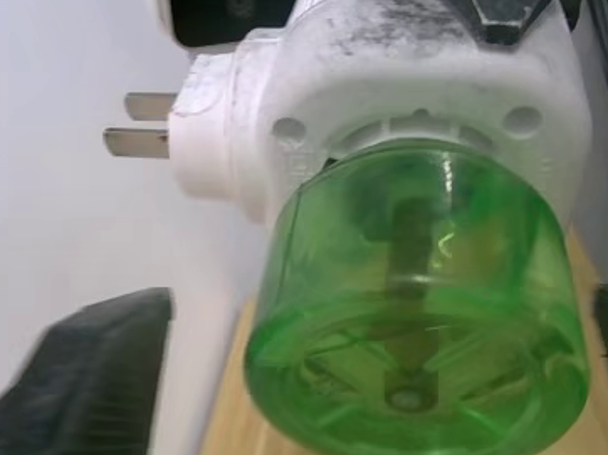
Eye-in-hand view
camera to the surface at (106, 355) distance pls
about 74 millimeters
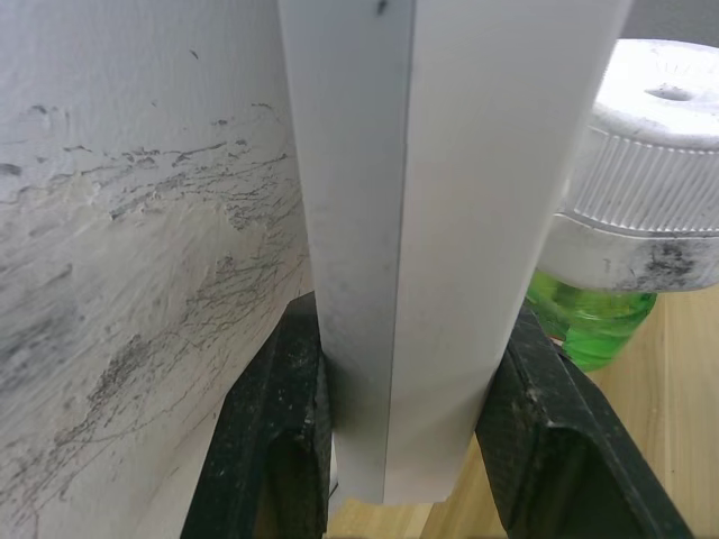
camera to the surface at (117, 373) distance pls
about 97 millimeters
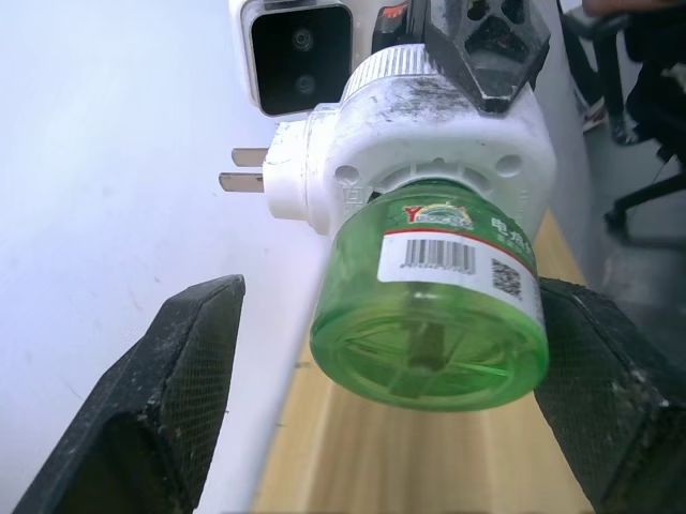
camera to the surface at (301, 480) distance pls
about 355 millimeters
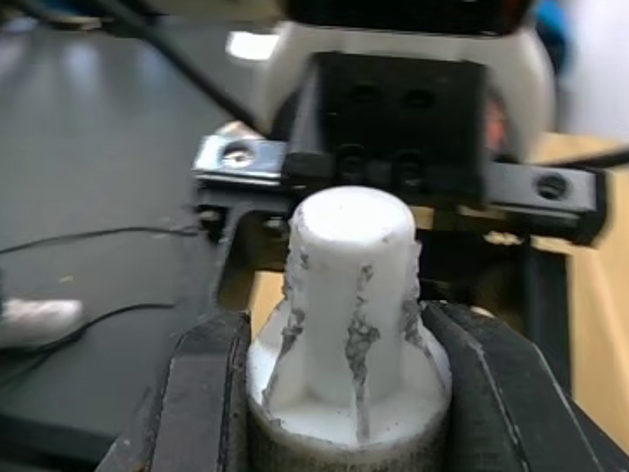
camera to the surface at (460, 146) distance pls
about 132 millimeters
